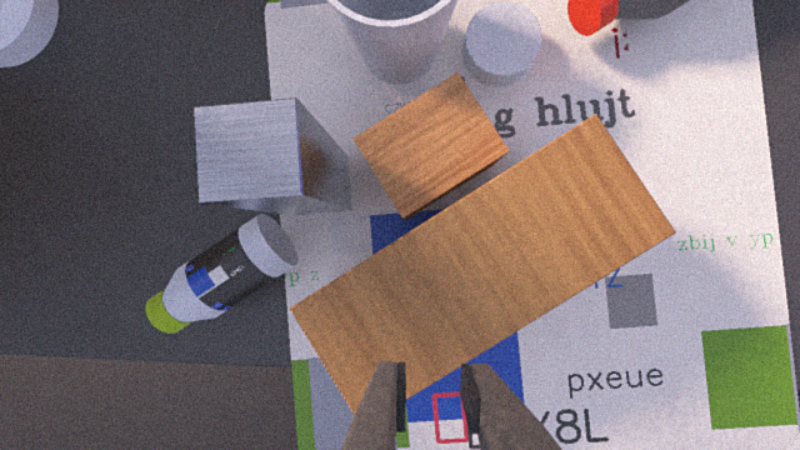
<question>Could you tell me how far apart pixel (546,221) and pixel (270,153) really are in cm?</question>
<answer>Roughly 12.7 cm</answer>
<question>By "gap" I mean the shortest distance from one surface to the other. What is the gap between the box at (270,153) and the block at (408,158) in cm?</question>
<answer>Roughly 1.2 cm</answer>
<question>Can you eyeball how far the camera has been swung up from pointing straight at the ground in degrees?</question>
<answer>Roughly 3°</answer>
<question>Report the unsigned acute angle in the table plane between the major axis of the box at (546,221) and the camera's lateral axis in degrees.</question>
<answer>Roughly 32°</answer>
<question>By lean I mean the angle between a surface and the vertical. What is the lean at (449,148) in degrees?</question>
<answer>Roughly 90°</answer>
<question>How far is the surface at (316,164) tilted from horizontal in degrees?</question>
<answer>Roughly 90°</answer>
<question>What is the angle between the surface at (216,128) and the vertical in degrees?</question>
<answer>Roughly 90°</answer>
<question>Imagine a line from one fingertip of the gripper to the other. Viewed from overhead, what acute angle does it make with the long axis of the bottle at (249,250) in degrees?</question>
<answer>Roughly 34°</answer>
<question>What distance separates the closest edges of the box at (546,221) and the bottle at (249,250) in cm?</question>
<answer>Roughly 2.7 cm</answer>
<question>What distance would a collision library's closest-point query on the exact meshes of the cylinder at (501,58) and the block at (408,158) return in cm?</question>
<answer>Roughly 2.5 cm</answer>
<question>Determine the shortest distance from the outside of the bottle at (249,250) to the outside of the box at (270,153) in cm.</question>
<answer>Roughly 1.1 cm</answer>
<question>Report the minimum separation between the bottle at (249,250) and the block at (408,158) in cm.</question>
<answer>Roughly 8.1 cm</answer>
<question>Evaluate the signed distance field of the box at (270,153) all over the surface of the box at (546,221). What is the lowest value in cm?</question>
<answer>Roughly 3.8 cm</answer>
